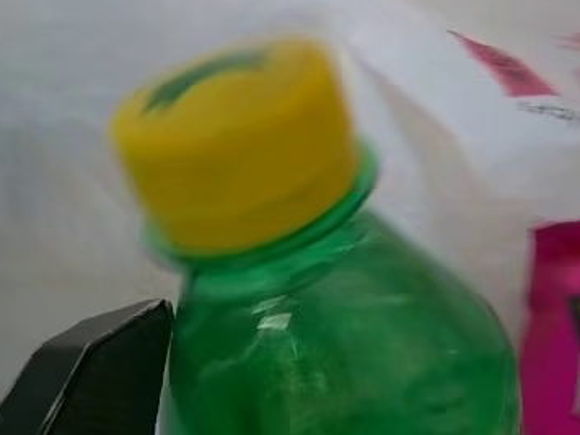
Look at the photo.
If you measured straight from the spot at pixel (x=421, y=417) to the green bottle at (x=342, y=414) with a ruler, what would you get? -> roughly 0.012 metres
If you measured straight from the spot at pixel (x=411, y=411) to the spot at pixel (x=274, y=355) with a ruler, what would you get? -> roughly 0.022 metres
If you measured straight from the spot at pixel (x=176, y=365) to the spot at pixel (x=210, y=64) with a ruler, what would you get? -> roughly 0.044 metres
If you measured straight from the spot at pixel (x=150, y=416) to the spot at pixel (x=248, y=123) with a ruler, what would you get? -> roughly 0.045 metres
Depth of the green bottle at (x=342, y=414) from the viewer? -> 0.088 metres, roughly.
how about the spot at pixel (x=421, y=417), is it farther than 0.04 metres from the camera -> yes
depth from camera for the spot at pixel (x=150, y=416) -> Depth: 0.091 metres.
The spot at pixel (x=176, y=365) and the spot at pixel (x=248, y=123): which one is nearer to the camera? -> Closer: the spot at pixel (x=248, y=123)
